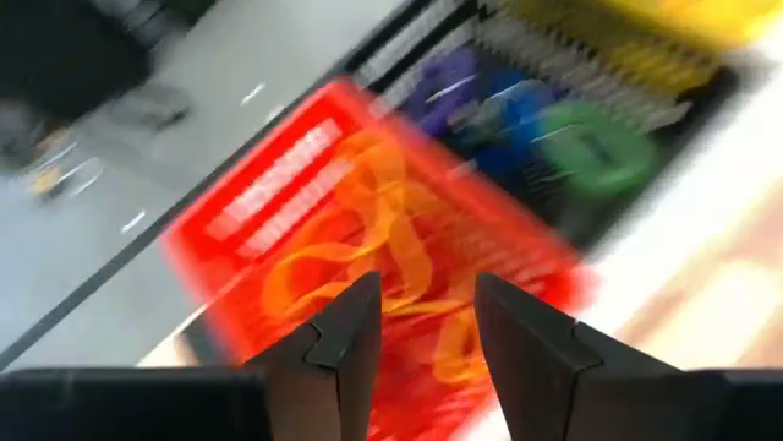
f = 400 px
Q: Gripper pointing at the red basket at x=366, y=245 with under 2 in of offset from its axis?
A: yes
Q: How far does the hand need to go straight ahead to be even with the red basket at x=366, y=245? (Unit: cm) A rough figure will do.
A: 9 cm
